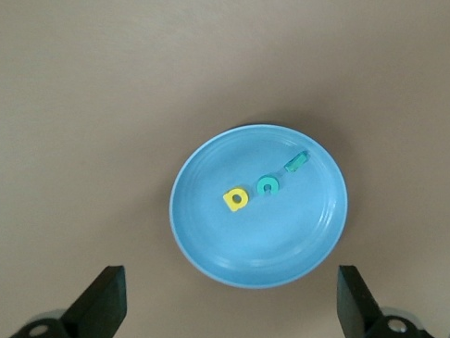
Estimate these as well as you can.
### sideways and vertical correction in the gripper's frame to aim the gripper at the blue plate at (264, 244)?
0.020m to the right, then 0.089m down

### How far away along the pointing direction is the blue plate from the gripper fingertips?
0.256m

